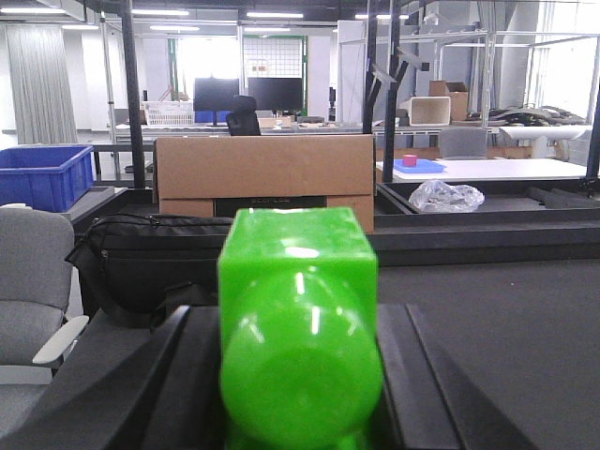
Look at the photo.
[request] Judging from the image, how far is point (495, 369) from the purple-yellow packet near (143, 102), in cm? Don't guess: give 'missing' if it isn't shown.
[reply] missing
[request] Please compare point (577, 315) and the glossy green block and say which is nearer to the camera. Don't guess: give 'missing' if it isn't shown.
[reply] The glossy green block
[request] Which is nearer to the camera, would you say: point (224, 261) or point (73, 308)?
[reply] Point (224, 261)
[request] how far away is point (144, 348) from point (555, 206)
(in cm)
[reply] Approximately 195.0cm
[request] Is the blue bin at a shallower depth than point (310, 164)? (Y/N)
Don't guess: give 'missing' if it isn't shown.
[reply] N
